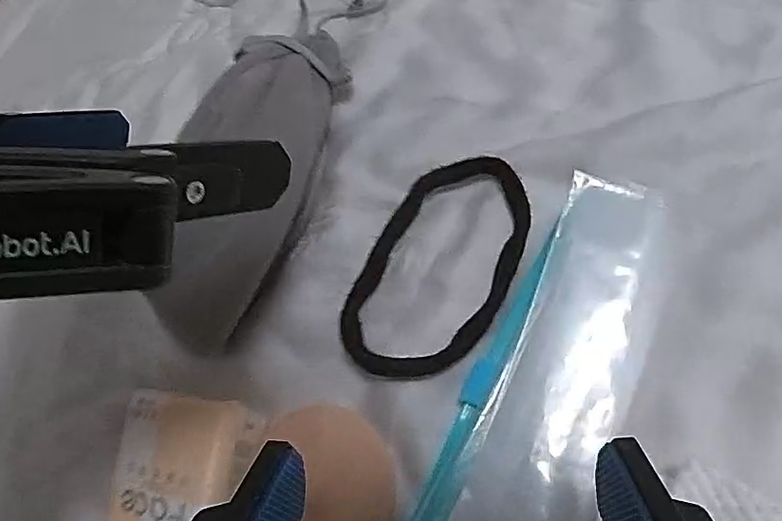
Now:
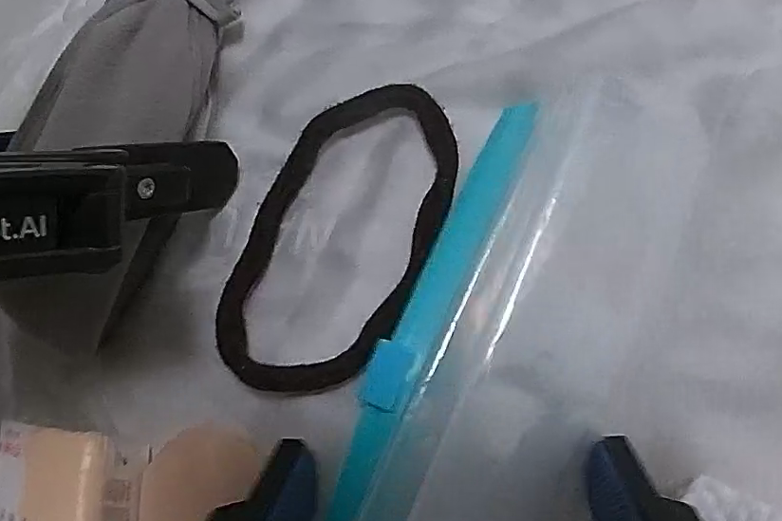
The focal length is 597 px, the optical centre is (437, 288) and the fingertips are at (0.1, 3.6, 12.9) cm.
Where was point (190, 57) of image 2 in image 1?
[311, 110]
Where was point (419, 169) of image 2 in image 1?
[500, 223]
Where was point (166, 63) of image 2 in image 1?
[294, 114]
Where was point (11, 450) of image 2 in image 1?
[143, 414]
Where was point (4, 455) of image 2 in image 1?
[134, 419]
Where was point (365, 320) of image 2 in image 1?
[455, 331]
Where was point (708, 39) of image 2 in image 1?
[721, 137]
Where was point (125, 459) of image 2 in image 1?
[251, 425]
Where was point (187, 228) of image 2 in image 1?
[306, 249]
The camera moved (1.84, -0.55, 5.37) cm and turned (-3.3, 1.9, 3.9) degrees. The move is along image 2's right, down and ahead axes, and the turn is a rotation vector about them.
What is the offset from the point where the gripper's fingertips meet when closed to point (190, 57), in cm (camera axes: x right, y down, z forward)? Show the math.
Same point in image 1: (311, 110)
Lens distortion: too large to triangulate
Estimated depth: about 17.0 cm
Right of the camera: about -8.0 cm
Down from the camera: about -7.5 cm
Offset = (right, down, depth) - fingertips = (-8.0, -7.5, 17.0) - (0.1, 3.6, 12.9) = (-8.1, -11.1, 4.1) cm
Would the fingertips close on that exact spot? no
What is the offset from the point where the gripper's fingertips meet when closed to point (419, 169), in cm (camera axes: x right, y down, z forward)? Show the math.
Same point in image 1: (500, 223)
Lens distortion: small
With the camera's turn undone = (500, 223) rotated by (3.3, -1.9, -3.9) degrees = (475, 185)
Shift in x = 475 - 419 = 56 px
Pixels from centre = 475 - 437 = 38 px
Depth = (focal length * move right - pixels from centre * move ahead) / shift = (597 * 1.84 - 38 * 5.37) / 56 = (1098.48 - 204.06) / 56 = 894.42 / 56 = 16.0 cm
Right of the camera = (x - centre x) * depth / focal length = (419 - 437) * 16.0 / 597 = -0.5 cm
Down from the camera = (y - centre y) * depth / focal length = (169 - 288) * 16.0 / 597 = -3.2 cm
Offset = (right, down, depth) - fingertips = (-0.5, -3.2, 16.0) - (0.1, 3.6, 12.9) = (-0.6, -6.8, 3.1) cm
Would the fingertips close on that exact spot? no
